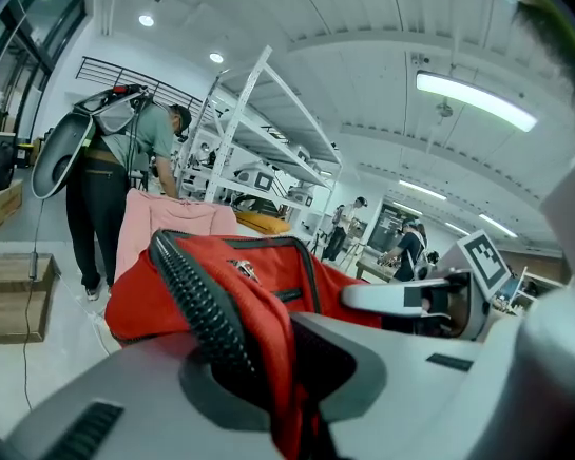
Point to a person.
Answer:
(112, 190)

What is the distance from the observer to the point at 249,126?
876 mm

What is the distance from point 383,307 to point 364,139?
3967 mm

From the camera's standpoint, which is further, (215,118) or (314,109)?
(314,109)

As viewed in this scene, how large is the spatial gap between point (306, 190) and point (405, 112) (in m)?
1.94

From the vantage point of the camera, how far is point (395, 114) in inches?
75.81

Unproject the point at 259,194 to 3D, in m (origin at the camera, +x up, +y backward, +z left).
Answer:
(0.273, -1.194, 0.217)

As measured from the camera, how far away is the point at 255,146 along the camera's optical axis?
143.3cm

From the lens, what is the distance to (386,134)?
8.023 feet

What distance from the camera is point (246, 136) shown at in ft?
3.92

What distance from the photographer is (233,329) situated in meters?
0.07

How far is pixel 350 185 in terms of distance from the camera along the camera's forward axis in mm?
5012

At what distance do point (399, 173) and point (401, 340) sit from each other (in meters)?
5.17

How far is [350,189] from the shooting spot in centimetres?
501.2

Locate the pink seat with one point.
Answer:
(166, 226)

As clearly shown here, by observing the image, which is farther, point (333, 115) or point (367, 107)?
point (333, 115)

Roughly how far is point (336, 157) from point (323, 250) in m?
1.91

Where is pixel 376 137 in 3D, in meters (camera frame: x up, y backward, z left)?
(1.716, -2.565, -1.666)

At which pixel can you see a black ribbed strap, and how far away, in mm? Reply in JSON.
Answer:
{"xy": [196, 300], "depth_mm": 65}

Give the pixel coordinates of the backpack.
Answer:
(244, 284)

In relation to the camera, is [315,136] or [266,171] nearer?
[266,171]
